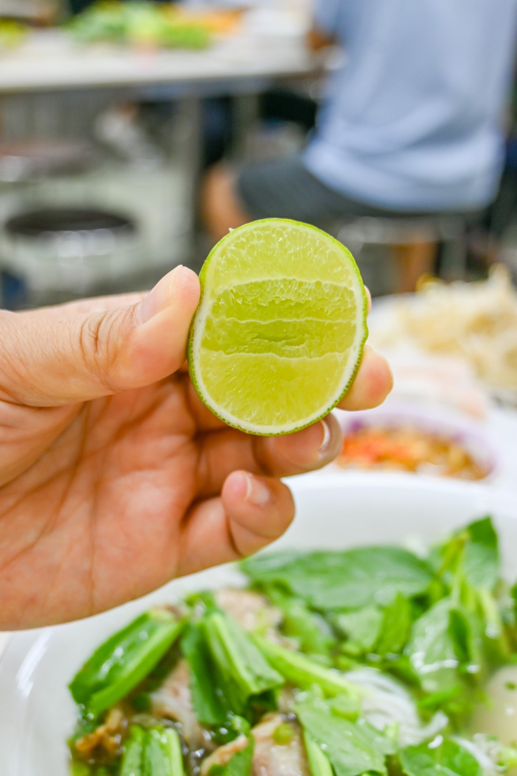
<question>is the point at (370, 458) closer than 58 cm to the camera
Return a boolean.</question>
<answer>True</answer>
<question>Please compute the straight-line distance between the leafy green @ (343, 575) and the lime half @ (276, 326). No need to be exact. Answer in a sentence.</question>
<answer>That's roughly 11 cm.</answer>
<question>depth from camera for the leafy green @ (343, 575)
No need to be exact. Tell me briefly.</question>
<answer>Around 32 cm.</answer>
<question>If I'm looking through this camera, how far away is the lime half @ (276, 326)? No need to be exact. Tell me briefly.</question>
<answer>24 cm, roughly.</answer>
<question>Of the point at (245, 242) and the point at (381, 487), which is a longer way from the camera? Answer in a sentence.</question>
<answer>I'd go with the point at (381, 487).</answer>
